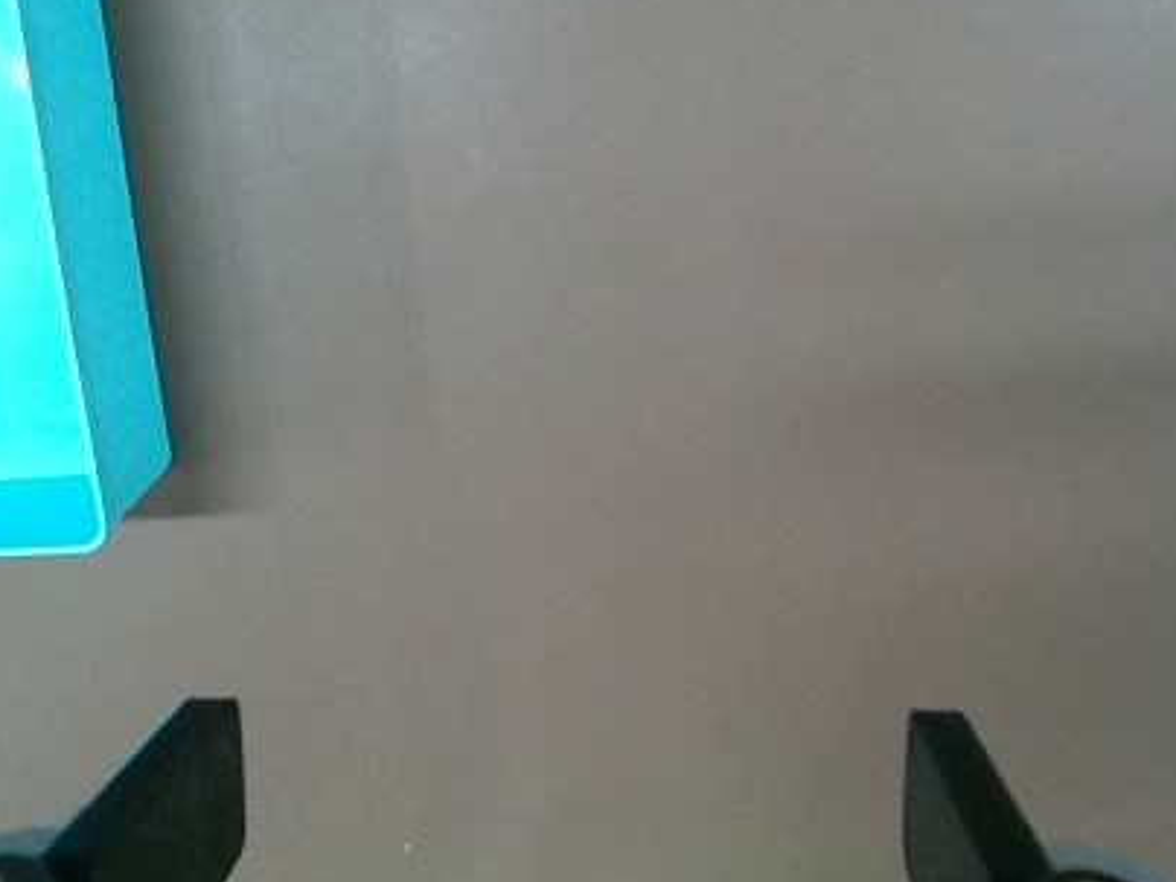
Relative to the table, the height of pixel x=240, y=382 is 0 mm.
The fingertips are 480 mm off the table.
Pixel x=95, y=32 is 16 mm above the table.
